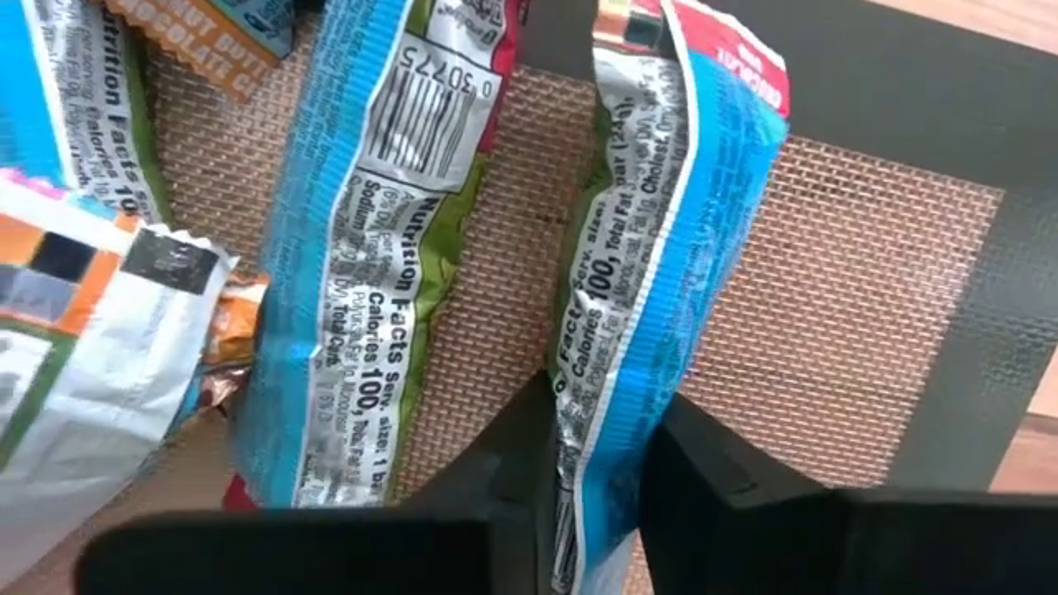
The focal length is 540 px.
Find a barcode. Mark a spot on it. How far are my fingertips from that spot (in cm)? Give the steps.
Where the fingertips would meet: at (590, 390), depth ~ 10.9 cm
Barcode: at (420, 113), depth ~ 7.4 cm
Ahead = object depth - fingertip depth = 7.4 - 10.9 = -3.5 cm
Right of the fingertips ~ -2.7 cm
Down from the fingertips ~ -4.4 cm
Straight-line distance = sqrt(ahead**2 + right**2 + down**2) = sqrt((-3.5)**2 + (-2.7)**2 + (-4.4)**2) = 6.2 cm
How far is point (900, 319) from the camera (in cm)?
11.3
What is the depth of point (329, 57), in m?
0.072
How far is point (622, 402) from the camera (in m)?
0.077
